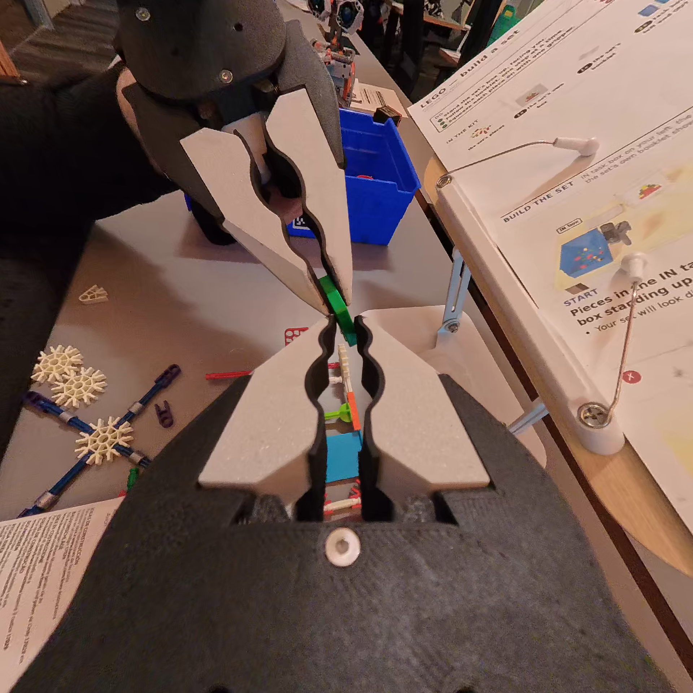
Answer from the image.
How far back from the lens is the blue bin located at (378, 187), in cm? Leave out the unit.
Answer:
37.0
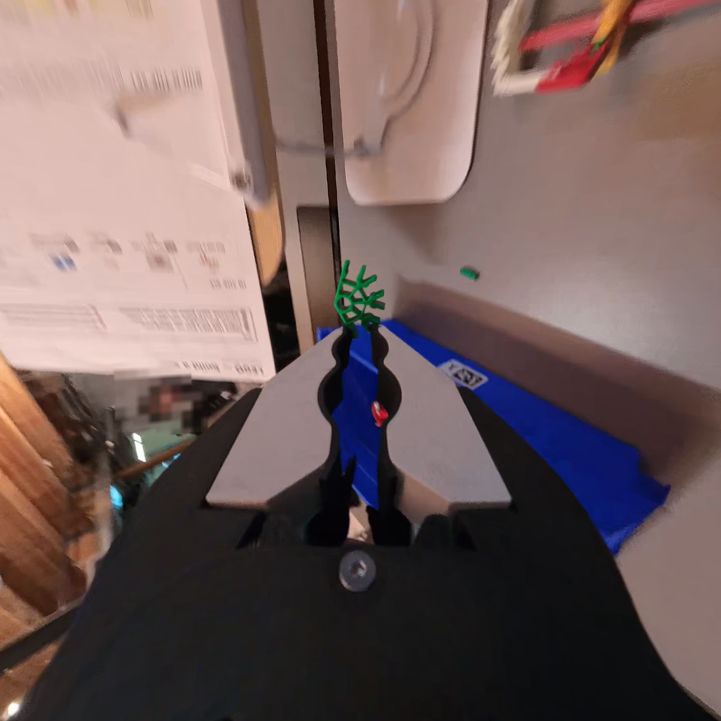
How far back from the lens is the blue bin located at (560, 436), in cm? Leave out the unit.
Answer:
22.2
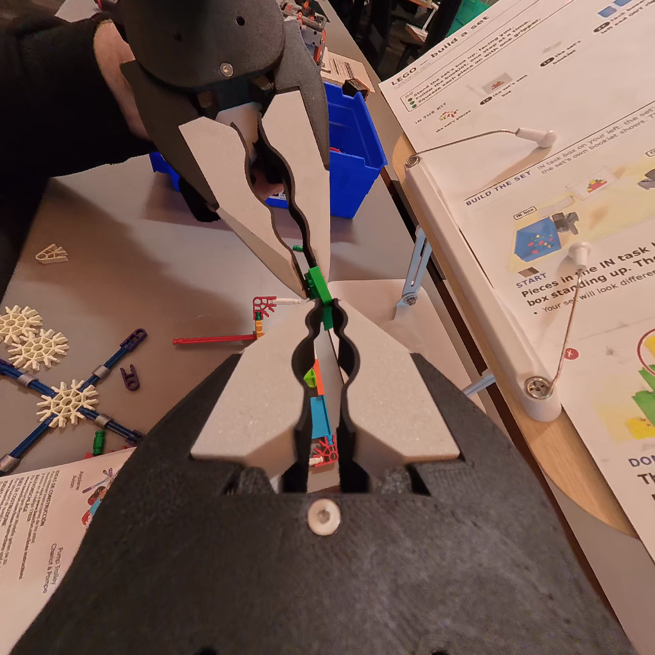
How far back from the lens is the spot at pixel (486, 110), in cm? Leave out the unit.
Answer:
22.8
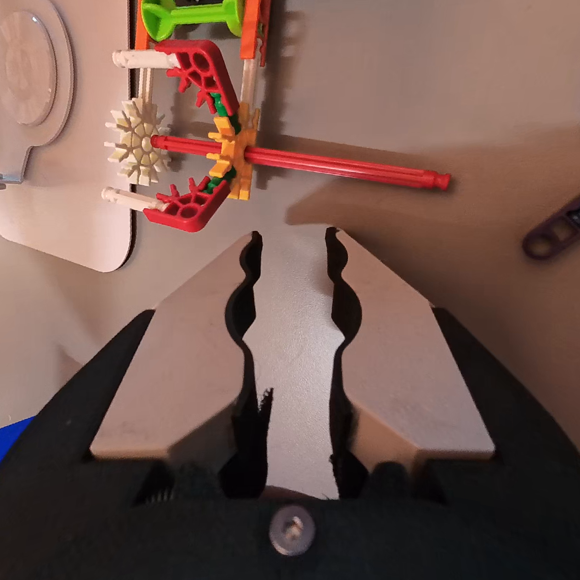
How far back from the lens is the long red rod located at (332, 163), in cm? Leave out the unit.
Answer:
13.4
